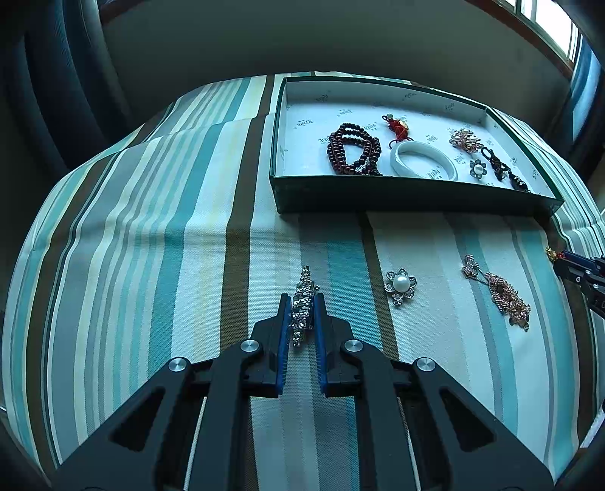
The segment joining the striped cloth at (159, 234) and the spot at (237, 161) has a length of 100 millimeters.
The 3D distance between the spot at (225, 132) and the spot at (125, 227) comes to 153 millimeters.
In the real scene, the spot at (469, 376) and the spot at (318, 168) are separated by 198 millimeters, point to point.
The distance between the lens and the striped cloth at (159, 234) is 159 millimeters.
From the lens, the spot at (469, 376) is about 100 millimeters away.
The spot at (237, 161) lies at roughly 206 millimeters from the camera.
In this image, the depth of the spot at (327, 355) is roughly 72 millimeters.
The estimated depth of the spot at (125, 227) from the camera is 165 millimeters.
